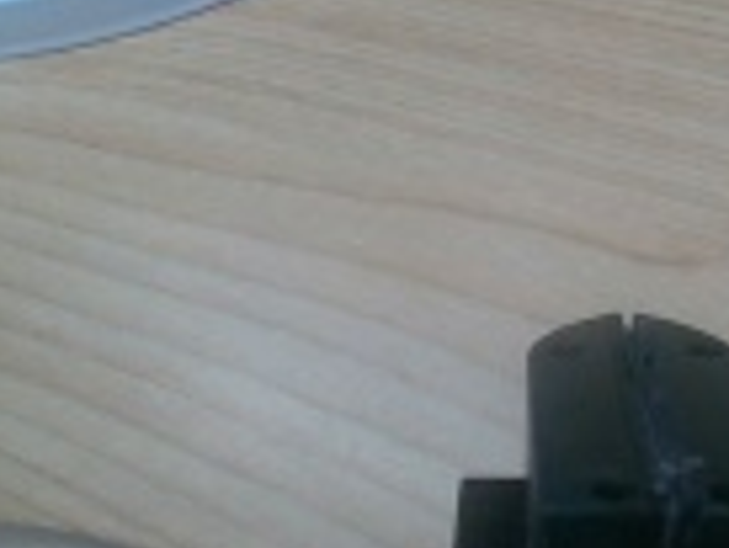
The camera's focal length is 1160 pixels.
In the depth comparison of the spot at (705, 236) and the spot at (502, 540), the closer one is the spot at (502, 540).
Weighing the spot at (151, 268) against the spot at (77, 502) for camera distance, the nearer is the spot at (77, 502).
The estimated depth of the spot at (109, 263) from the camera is 187 millimeters.
